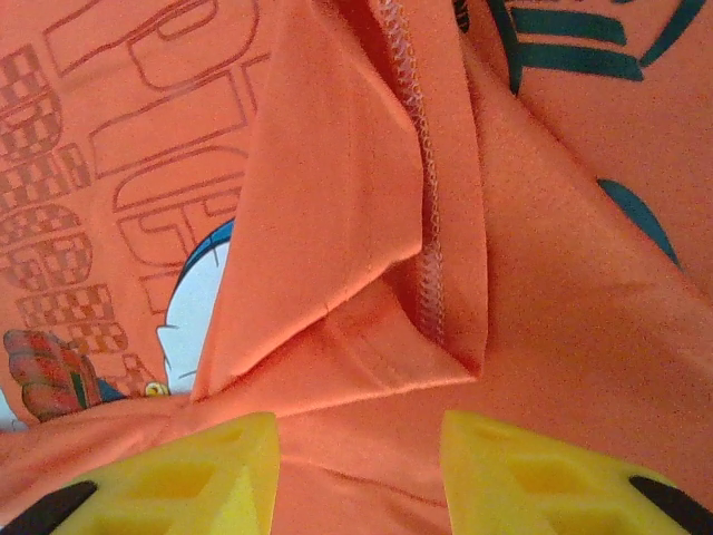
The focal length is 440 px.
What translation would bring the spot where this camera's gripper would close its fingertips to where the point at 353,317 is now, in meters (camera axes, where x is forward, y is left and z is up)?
(0.023, 0.001, 0.022)

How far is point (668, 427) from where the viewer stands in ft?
0.324

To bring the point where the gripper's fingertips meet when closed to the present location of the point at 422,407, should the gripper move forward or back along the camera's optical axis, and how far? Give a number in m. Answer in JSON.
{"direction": "forward", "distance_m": 0.030}

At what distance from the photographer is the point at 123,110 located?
0.139m

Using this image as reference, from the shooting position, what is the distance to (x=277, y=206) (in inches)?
4.54

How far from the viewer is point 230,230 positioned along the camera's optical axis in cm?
13.7

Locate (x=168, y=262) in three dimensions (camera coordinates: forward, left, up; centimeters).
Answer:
(15.3, 6.4, 0.2)

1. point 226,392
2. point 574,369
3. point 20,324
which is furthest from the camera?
point 20,324

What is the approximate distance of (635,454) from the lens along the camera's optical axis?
0.339ft

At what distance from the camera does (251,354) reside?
4.84 inches

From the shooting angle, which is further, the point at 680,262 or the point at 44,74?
the point at 44,74

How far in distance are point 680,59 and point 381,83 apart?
2.23 inches

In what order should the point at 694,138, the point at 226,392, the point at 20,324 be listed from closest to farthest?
the point at 694,138 < the point at 226,392 < the point at 20,324

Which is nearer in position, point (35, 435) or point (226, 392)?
point (226, 392)

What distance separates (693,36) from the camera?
0.078 metres

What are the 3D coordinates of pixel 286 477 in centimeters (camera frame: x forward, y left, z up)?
(15.7, 2.3, -7.5)

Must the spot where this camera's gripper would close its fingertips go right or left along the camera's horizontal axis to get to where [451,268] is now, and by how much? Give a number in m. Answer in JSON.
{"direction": "right", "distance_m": 0.022}

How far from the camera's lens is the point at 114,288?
17.0 cm

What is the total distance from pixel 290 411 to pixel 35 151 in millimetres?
139

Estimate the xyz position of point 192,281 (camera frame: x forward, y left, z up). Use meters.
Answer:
(0.150, 0.055, -0.004)

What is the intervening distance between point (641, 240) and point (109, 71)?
15.4 cm

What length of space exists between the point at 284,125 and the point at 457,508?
0.093 m

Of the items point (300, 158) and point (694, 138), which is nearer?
point (694, 138)

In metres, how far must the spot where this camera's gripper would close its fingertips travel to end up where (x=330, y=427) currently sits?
0.045

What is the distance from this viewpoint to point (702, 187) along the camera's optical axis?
0.085 meters

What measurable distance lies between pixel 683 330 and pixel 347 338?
0.247ft

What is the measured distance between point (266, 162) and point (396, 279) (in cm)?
4.5
